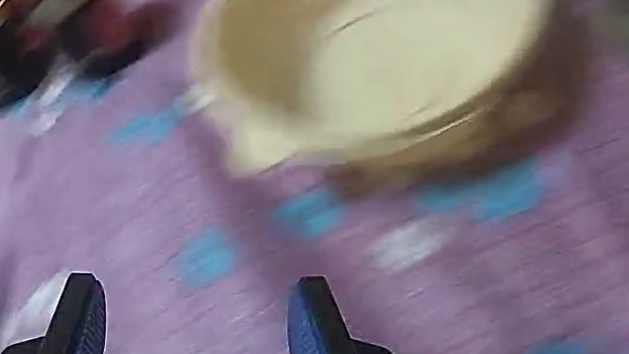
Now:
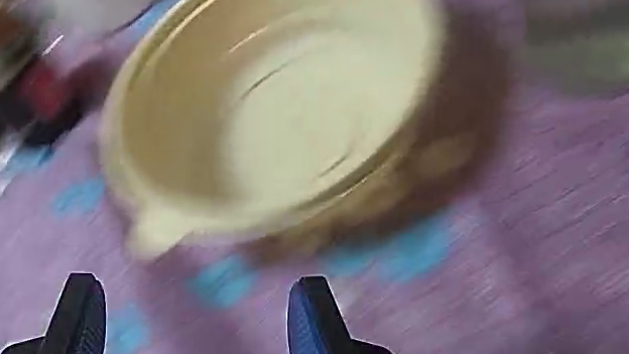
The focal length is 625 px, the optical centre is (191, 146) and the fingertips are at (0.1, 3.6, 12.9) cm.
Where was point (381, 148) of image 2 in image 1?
[476, 95]
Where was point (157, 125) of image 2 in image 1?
[253, 49]
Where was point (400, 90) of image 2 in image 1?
[495, 42]
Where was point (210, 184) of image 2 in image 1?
[305, 111]
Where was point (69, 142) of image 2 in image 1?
[132, 75]
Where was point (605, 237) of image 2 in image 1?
out of view
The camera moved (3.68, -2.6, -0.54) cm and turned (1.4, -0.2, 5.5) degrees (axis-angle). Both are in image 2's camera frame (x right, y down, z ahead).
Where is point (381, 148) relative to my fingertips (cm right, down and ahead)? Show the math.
In image 1: (476, 95)
Lens distortion: too large to triangulate
Depth ~ 18.9 cm
Right of the camera ~ 5.9 cm
Down from the camera ~ 0.1 cm
Offset = (right, down, depth) - fingertips = (5.9, 0.1, 18.9) - (0.1, 3.6, 12.9) = (5.8, -3.5, 6.0) cm
Is that point where the fingertips would close? no
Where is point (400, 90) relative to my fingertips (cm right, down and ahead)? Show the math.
In image 1: (495, 42)
Lens distortion: too large to triangulate
Depth ~ 24.8 cm
Right of the camera ~ 8.6 cm
Down from the camera ~ -2.3 cm
Offset = (right, down, depth) - fingertips = (8.6, -2.3, 24.8) - (0.1, 3.6, 12.9) = (8.5, -5.9, 11.9) cm
Is that point where the fingertips would close? no
